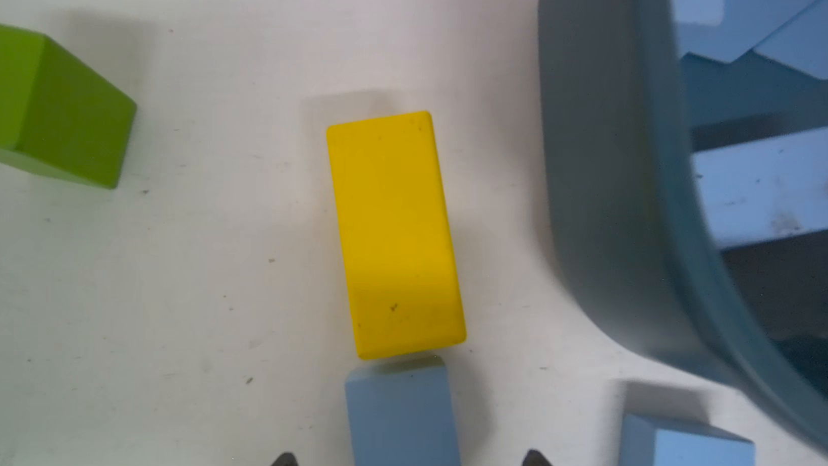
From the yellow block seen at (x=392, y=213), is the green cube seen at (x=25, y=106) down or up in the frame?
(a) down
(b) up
b
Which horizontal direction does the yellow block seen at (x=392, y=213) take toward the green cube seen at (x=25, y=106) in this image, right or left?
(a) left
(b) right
a
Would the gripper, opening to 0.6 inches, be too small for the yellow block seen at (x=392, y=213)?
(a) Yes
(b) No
a
